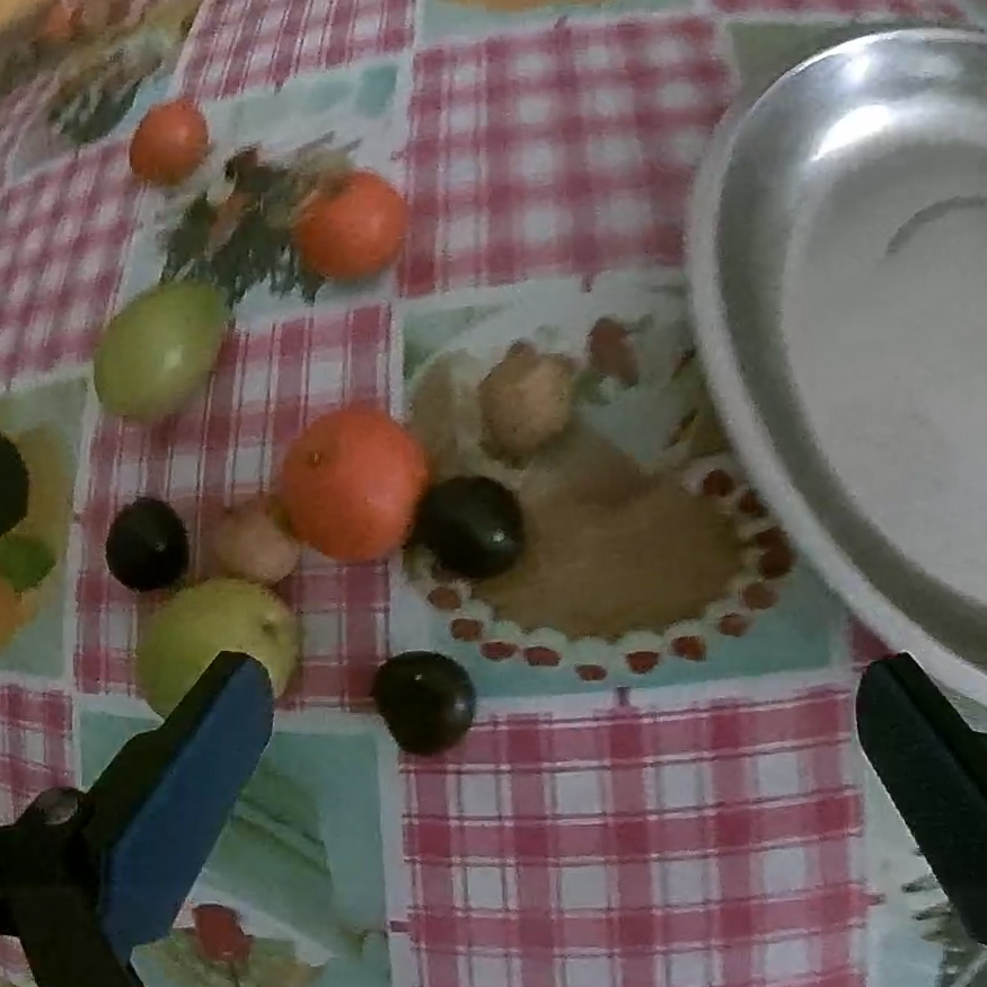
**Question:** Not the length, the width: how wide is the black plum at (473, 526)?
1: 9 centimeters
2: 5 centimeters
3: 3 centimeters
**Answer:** 3

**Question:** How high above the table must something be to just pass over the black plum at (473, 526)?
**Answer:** 2 centimeters

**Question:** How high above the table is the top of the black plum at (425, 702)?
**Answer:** 2 centimeters

